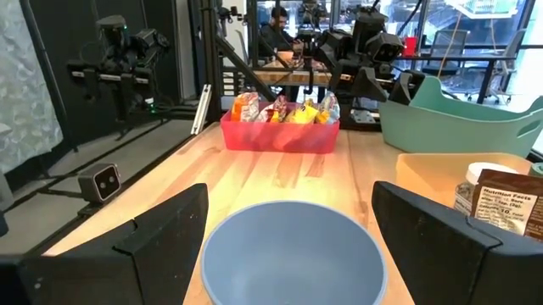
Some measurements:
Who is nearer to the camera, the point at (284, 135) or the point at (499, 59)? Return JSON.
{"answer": "point at (284, 135)"}
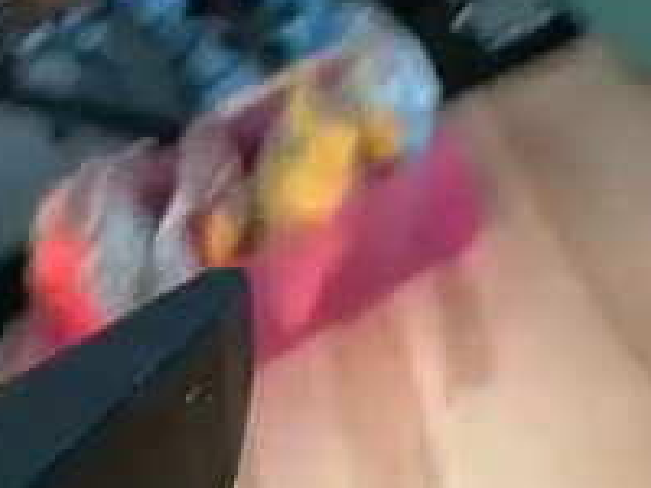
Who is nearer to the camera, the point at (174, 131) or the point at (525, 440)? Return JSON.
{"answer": "point at (525, 440)"}
